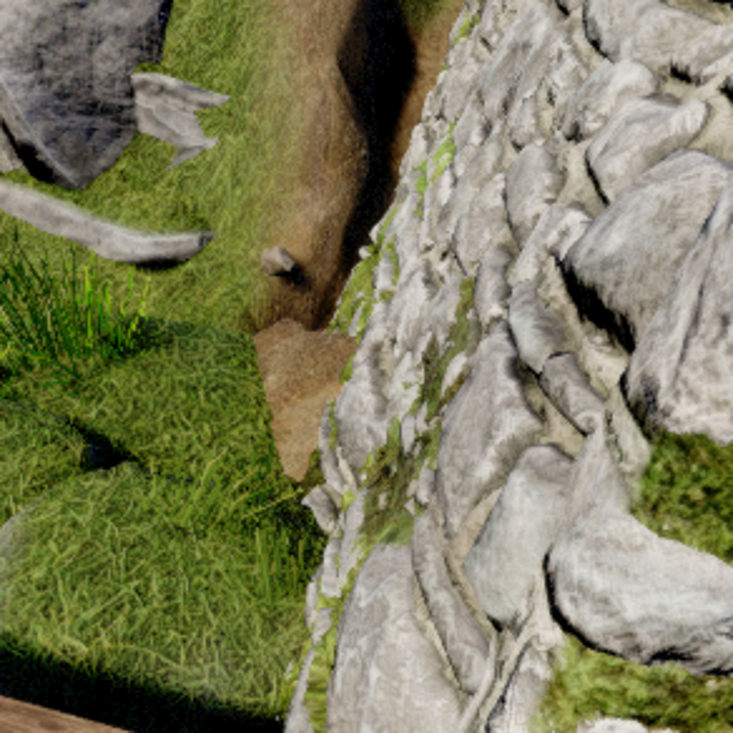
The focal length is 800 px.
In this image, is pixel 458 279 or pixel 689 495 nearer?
pixel 689 495

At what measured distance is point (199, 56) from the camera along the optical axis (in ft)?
19.9

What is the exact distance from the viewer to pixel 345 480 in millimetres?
3905

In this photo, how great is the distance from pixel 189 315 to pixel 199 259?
500 mm

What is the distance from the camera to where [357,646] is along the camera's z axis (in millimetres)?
2365

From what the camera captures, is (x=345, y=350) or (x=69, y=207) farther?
(x=69, y=207)

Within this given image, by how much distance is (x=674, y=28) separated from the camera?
2.60 meters

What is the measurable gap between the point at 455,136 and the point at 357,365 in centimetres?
155

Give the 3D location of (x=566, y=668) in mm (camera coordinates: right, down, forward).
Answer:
(393, 596, 1489)

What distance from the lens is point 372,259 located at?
5.74m

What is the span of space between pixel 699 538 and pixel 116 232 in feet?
17.5

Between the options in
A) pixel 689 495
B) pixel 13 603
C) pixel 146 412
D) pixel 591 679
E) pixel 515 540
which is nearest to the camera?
pixel 689 495

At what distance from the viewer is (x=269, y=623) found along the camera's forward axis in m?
3.30

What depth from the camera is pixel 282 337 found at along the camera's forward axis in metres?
4.95

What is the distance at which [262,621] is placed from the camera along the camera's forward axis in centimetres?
330

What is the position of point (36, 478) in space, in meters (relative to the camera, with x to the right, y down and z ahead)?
(-1.44, 0.52, 3.72)

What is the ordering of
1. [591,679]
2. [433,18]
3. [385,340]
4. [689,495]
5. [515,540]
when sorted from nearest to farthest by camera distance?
1. [689,495]
2. [591,679]
3. [515,540]
4. [385,340]
5. [433,18]

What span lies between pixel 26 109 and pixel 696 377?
542 cm

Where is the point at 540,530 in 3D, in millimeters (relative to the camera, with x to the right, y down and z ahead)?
(388, 366, 1710)

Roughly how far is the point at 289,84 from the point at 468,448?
4.49 metres

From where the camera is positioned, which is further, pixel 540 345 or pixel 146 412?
pixel 146 412

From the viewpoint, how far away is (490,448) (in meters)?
2.03
